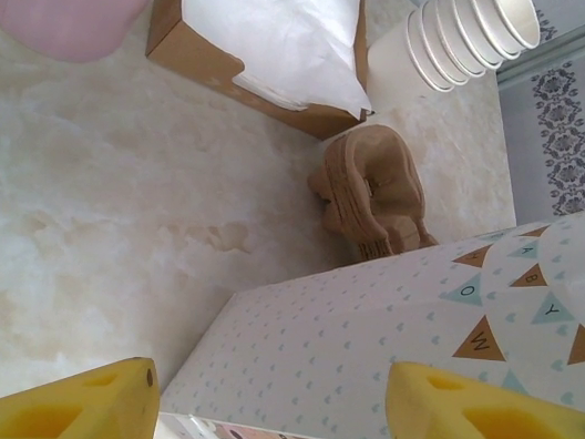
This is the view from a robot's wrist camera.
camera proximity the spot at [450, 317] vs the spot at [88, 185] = the spot at [450, 317]
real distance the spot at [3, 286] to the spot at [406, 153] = 0.360 meters
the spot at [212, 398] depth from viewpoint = 0.247 meters
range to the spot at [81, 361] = 0.269 meters
